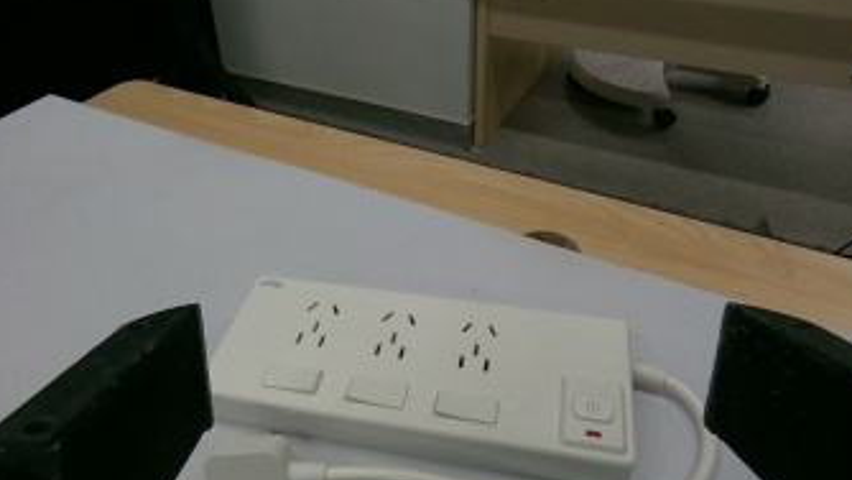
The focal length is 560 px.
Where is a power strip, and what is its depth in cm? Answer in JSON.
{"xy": [470, 384], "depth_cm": 27.2}
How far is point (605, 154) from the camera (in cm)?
157.9
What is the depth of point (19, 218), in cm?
43.9
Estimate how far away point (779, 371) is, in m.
0.080
